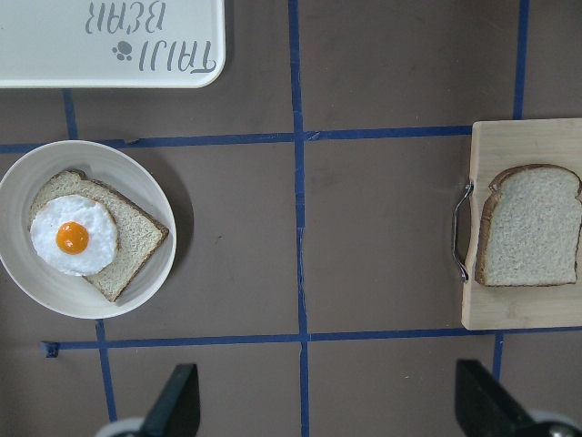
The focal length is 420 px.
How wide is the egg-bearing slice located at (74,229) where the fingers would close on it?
In reality, the egg-bearing slice located at (74,229) is 94 mm wide.
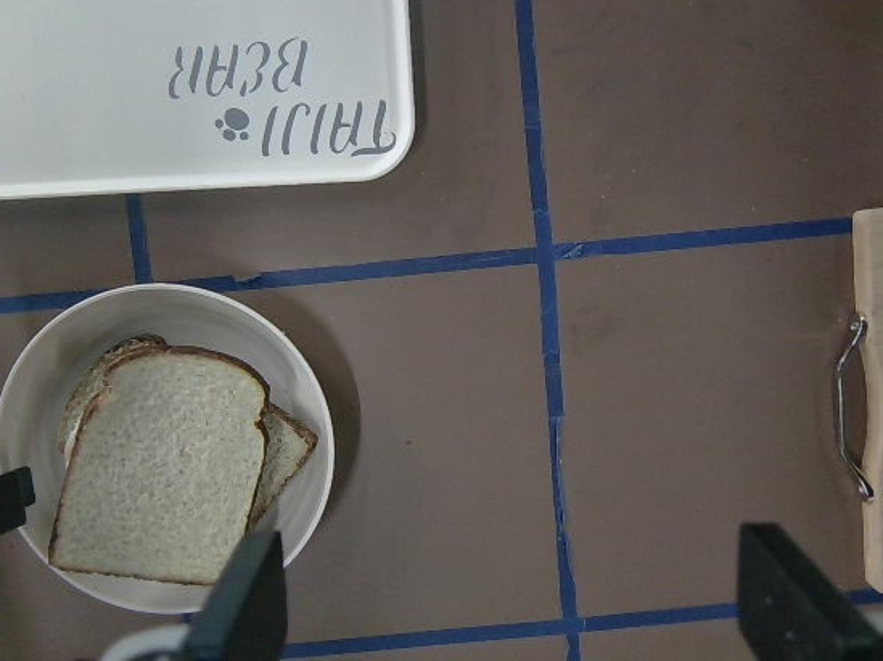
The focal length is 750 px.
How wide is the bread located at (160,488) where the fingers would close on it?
In reality, the bread located at (160,488) is 101 mm wide.
